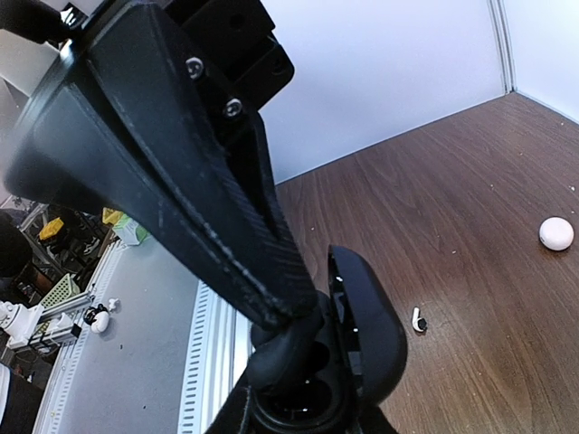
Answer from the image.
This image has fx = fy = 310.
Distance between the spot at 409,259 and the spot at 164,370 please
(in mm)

408

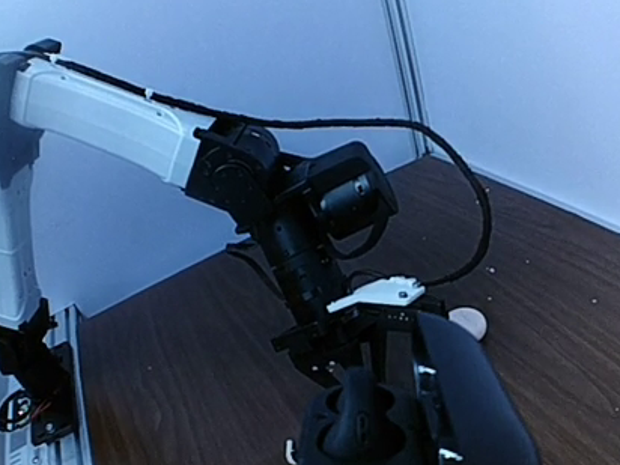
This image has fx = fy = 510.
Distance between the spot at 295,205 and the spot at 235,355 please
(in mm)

251

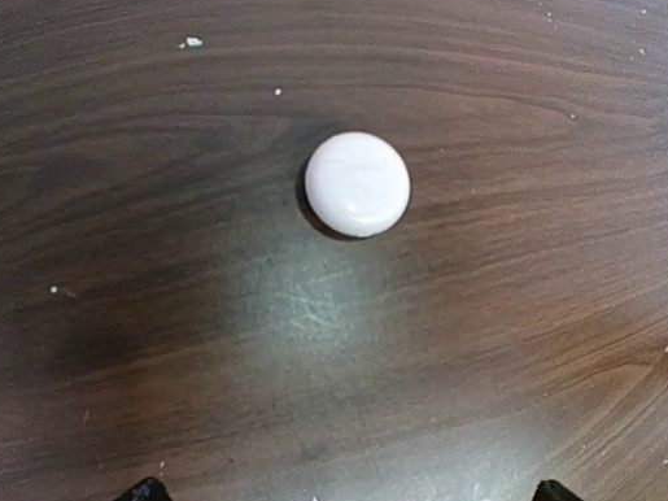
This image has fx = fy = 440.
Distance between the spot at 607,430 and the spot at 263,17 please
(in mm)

332

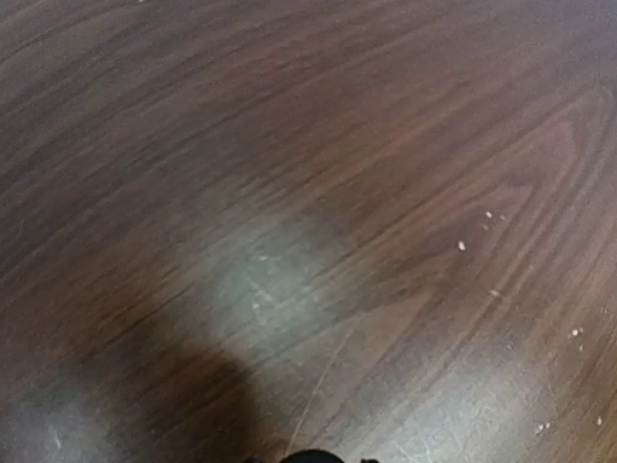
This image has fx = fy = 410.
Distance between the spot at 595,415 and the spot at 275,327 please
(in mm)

165

